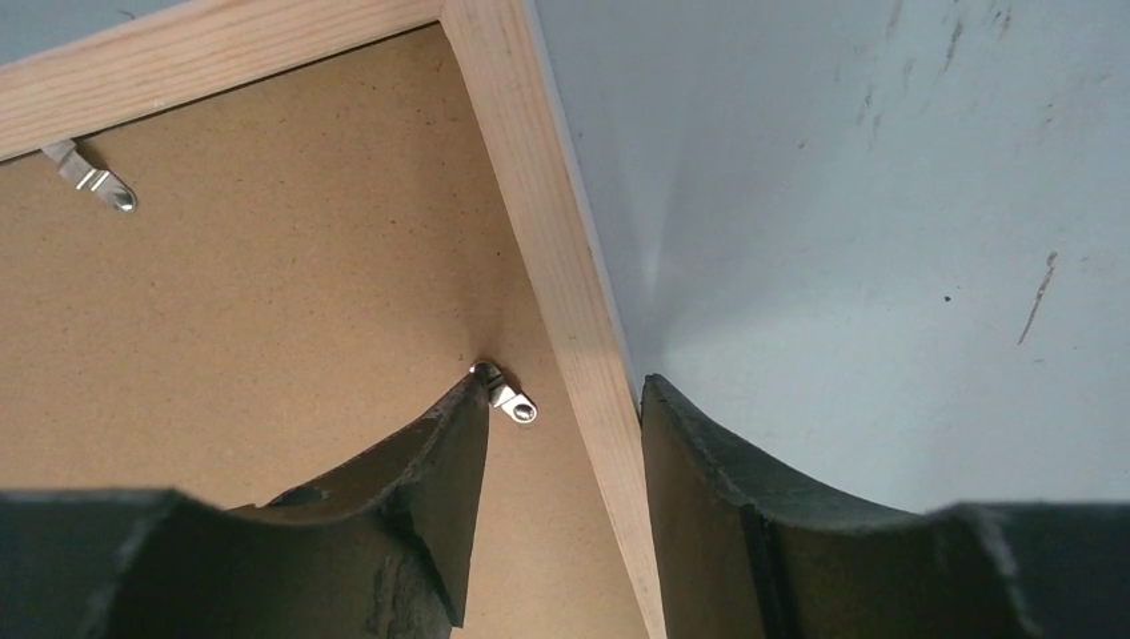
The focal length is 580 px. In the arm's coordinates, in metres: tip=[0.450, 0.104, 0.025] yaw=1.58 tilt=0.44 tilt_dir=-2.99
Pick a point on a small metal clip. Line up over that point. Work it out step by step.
Small metal clip: pixel (88, 179)
Spot straight below the gripper: (563, 384)
Error right in the picture ≈ -0.111 m
Error up in the picture ≈ 0.052 m
Picture right, in the arm's axes = (cos(yaw), sin(yaw)) = (cos(1.58), sin(1.58)) = (-0.009, 1.000)
Picture up, in the arm's axes = (-sin(yaw), cos(yaw)) = (-1.000, -0.009)
Move = error right × picture right + error up × picture up = -0.111 × (-0.009, 1.000) + 0.052 × (-1.000, -0.009) = (-0.051, -0.111) m
New position = tip + move = (0.450, 0.104) + (-0.051, -0.111) = (0.399, -0.007) m
Length of the move = √((-0.051)² + (-0.111)²) = 0.122 m
Lined up to begin with (within 0.02 m)? 0.122 ≥ 0.02, so no
